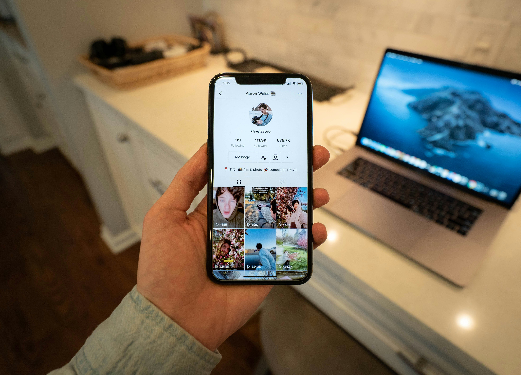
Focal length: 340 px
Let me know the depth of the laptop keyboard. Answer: about 58.3 cm
